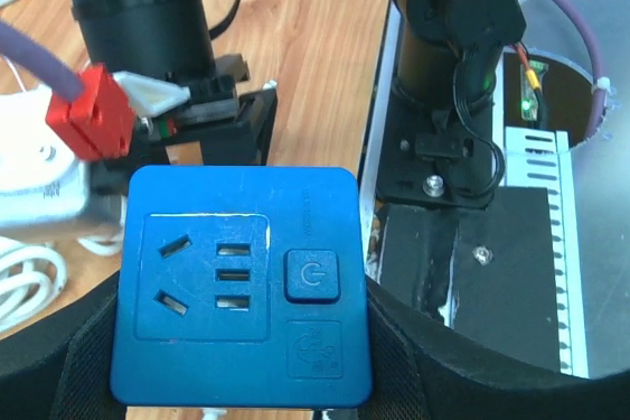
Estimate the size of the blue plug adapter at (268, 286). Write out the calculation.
Real size: about 5.8 cm
Edges: (119, 285), (365, 288)
Apparent size = sqrt((365 - 119)^2 + (288 - 285)^2) = 246 px
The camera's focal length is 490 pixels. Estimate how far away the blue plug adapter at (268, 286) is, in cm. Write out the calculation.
Distance = focal length * real size / apparent size = 490 * 5.8 / 246 = 11.6 cm
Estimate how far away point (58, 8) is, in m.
0.477
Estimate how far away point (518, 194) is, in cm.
30.0
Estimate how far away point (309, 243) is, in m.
0.117
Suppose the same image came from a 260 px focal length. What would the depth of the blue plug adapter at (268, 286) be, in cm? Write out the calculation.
Distance = focal length * real size / apparent size = 260 * 5.8 / 246 = 6.1 cm
